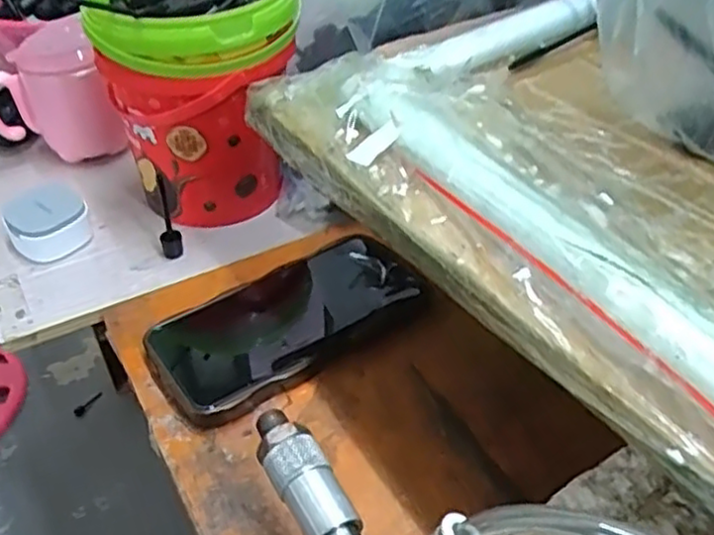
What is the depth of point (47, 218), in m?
0.471
